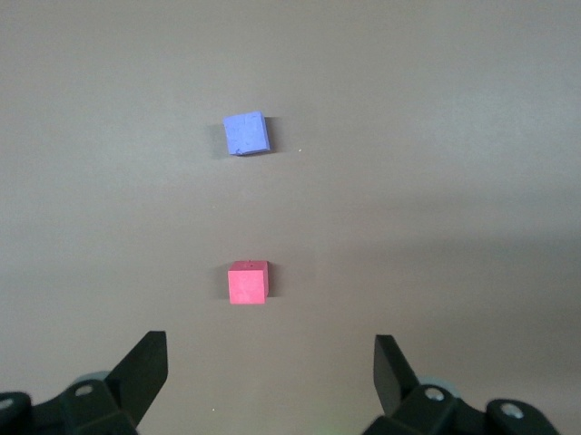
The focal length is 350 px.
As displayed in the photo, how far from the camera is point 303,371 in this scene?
0.676 metres

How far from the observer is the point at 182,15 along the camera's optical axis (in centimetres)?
58.6

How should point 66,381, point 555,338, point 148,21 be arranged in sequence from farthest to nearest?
point 66,381, point 555,338, point 148,21

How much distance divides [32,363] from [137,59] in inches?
24.56

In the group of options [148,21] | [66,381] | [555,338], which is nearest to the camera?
[148,21]

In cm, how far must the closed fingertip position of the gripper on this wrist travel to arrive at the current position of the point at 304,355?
54.4

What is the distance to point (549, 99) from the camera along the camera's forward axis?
585 millimetres

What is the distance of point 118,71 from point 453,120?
0.582 meters

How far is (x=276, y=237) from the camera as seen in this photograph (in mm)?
638

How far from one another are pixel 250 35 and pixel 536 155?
1.740 feet

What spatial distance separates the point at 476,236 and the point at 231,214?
43.9cm

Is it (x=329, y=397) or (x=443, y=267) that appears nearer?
(x=443, y=267)

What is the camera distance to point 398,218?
2.050 ft

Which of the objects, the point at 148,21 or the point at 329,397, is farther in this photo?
the point at 329,397

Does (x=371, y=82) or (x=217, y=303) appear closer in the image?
(x=371, y=82)

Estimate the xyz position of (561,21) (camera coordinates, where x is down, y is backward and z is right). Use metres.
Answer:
(-0.325, -0.567, 0.434)

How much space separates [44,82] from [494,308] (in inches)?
35.51

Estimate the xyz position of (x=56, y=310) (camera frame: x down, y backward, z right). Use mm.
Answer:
(173, -675, -458)

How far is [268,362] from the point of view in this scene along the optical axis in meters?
0.676

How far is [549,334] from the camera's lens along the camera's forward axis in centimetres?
64.7

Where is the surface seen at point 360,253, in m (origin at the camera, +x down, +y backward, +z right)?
(0.058, -0.637, 0.122)

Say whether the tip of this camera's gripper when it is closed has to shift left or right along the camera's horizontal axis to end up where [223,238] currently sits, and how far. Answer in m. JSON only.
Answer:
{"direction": "left", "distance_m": 0.116}

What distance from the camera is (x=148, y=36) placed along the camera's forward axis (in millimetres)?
593

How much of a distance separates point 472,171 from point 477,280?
19.8cm

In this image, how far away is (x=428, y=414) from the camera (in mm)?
96

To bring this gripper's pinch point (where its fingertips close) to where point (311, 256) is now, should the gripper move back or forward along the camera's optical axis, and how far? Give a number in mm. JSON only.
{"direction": "forward", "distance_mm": 477}

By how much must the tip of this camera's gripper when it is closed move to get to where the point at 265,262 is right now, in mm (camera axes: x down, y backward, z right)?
(12, -473, -40)
